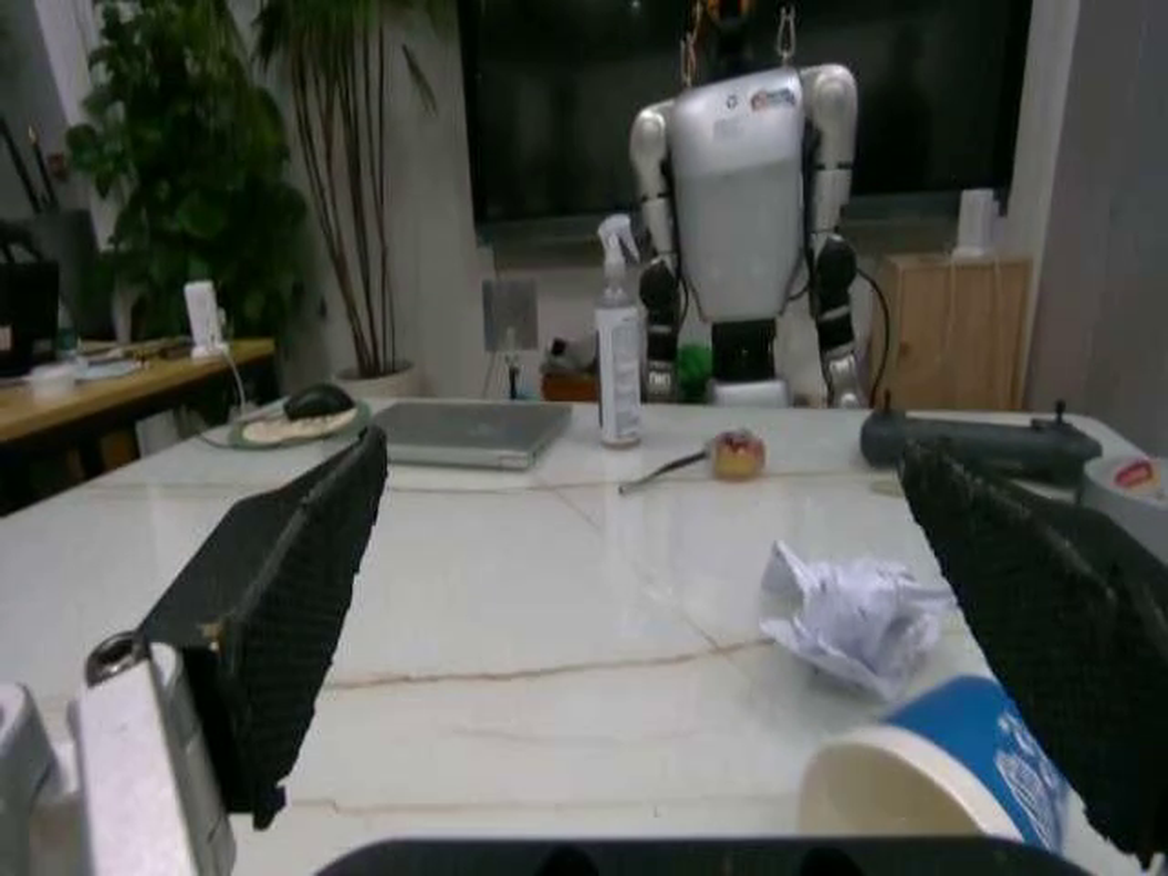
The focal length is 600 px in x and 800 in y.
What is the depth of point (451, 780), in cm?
34.9
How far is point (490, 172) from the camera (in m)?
2.455
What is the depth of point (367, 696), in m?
0.414
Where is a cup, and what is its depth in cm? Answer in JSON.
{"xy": [938, 787], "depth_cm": 21.9}
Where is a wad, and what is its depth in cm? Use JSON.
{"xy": [849, 619], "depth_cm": 34.9}
